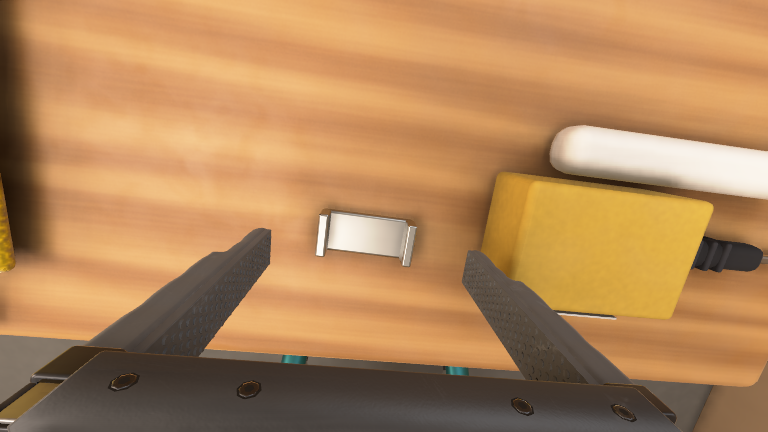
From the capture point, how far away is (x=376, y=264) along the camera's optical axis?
267mm

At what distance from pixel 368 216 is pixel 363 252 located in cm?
3.1

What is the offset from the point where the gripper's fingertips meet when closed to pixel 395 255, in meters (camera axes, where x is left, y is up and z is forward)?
(-0.019, -0.006, 0.053)

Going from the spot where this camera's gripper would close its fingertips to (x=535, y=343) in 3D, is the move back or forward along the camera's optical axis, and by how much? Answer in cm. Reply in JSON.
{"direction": "back", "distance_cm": 8.2}

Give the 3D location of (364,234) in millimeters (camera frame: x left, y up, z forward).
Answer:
(16, -15, 254)

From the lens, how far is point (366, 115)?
0.776 ft

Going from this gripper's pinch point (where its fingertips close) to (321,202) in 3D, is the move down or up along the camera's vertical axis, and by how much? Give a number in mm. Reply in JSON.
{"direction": "up", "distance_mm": 38}

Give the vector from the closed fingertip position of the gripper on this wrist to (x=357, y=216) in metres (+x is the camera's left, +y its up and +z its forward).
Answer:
(0.012, 0.027, 0.043)

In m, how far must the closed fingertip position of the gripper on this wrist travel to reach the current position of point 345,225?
0.053

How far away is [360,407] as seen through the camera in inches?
2.47

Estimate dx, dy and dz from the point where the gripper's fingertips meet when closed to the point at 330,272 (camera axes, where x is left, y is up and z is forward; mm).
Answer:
(37, -22, 60)

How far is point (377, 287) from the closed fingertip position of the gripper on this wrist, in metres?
0.076

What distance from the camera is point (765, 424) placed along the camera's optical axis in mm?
1085

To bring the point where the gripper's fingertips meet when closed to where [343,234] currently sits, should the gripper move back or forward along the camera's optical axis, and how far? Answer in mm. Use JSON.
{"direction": "forward", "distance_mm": 46}

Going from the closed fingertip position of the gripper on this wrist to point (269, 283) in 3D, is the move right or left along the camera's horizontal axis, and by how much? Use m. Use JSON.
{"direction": "left", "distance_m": 0.089}

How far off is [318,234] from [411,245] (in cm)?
7.2

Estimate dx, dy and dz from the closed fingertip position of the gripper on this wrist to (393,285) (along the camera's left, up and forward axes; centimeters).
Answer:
(-1.8, -3.4, 6.7)

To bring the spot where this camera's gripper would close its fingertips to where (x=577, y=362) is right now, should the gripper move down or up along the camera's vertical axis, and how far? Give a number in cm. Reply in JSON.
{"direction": "down", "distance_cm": 2.2}

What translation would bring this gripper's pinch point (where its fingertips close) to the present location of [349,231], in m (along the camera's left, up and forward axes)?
(0.019, 0.014, 0.046)

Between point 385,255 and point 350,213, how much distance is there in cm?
4.6
